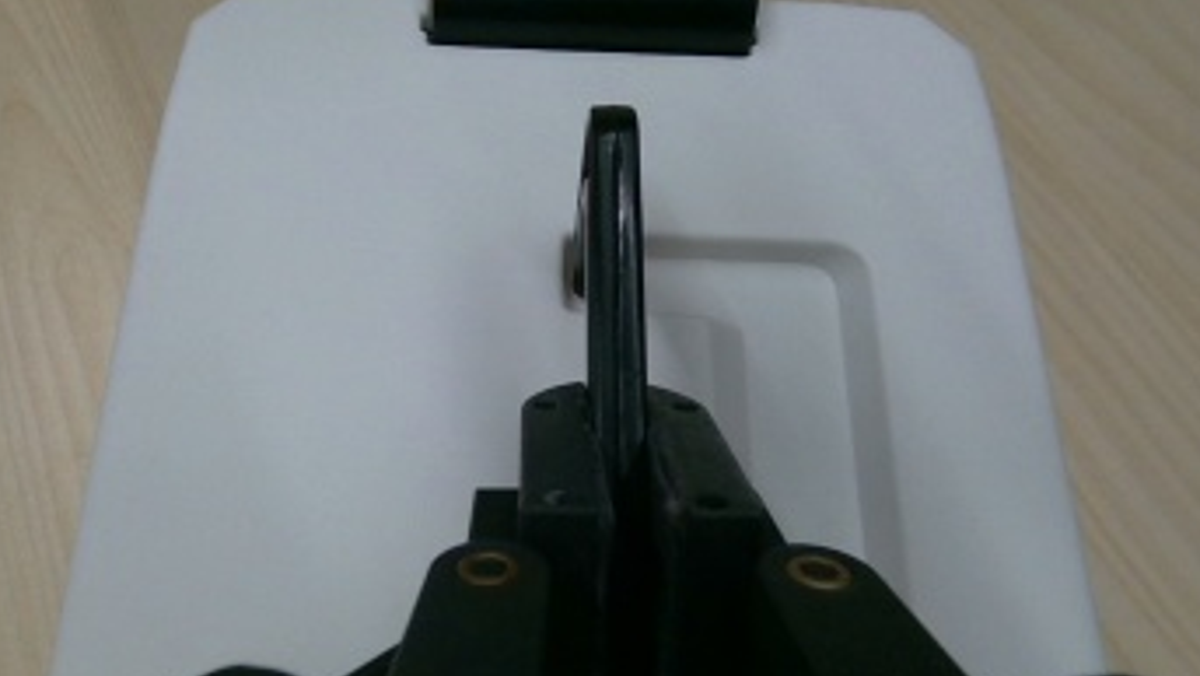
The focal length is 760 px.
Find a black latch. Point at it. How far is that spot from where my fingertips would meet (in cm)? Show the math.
Where the fingertips would meet: pixel (590, 432), depth ~ 11.2 cm
Black latch: pixel (648, 12), depth ~ 14.8 cm
Ahead = object depth - fingertip depth = 14.8 - 11.2 = 3.6 cm
Right of the fingertips ~ 1.4 cm
Down from the fingertips ~ -8.0 cm
Total distance = sqrt(ahead**2 + right**2 + down**2) = sqrt(3.6**2 + 1.4**2 + (-8.0)**2) = 8.9 cm
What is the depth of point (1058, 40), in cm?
22.5
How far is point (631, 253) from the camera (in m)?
0.099
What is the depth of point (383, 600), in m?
0.111
